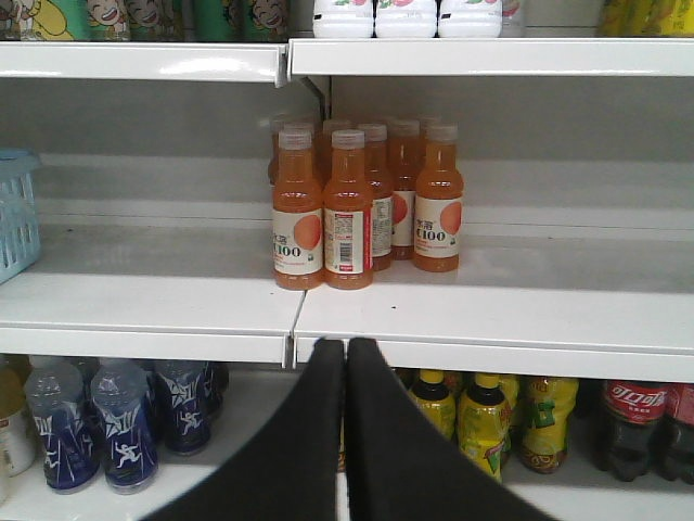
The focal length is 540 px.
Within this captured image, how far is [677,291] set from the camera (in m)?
0.682

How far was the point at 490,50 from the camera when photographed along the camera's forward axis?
1.499 ft

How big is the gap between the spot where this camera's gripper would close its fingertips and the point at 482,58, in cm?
40.7

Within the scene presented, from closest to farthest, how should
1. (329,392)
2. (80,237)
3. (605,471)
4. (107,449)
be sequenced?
1. (329,392)
2. (107,449)
3. (605,471)
4. (80,237)

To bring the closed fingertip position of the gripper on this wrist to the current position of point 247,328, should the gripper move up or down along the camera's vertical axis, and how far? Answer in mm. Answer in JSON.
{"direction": "down", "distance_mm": 62}

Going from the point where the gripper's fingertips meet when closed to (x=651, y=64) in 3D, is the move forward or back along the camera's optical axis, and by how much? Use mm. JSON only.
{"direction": "forward", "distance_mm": 328}

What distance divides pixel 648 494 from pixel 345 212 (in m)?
0.584

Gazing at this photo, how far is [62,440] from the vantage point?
734mm

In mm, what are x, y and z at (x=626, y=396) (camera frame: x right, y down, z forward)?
(383, 205, 731)

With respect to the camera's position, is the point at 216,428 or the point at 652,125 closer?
the point at 652,125

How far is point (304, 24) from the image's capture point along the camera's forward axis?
0.772 meters

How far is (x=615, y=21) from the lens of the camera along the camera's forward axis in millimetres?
702

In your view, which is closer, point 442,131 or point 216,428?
point 442,131

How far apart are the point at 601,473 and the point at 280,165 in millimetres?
639

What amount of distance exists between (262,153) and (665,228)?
0.649 metres

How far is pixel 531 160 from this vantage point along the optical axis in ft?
2.755

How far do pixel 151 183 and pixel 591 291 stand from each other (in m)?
0.690

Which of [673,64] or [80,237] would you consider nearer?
[673,64]

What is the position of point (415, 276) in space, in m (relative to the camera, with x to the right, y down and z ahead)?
(0.098, 0.042, 0.726)

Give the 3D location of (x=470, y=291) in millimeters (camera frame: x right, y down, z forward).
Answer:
(161, 59, 684)

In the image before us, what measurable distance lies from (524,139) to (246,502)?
0.846 metres

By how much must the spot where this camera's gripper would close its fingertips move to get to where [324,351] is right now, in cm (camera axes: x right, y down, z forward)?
(-0.4, -0.8, -1.1)

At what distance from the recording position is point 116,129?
87.5 cm

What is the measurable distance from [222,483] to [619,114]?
0.881m

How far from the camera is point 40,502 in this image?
0.744 metres

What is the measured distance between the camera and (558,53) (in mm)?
452

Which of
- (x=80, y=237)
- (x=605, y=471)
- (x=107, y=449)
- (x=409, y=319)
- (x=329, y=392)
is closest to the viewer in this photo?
(x=329, y=392)
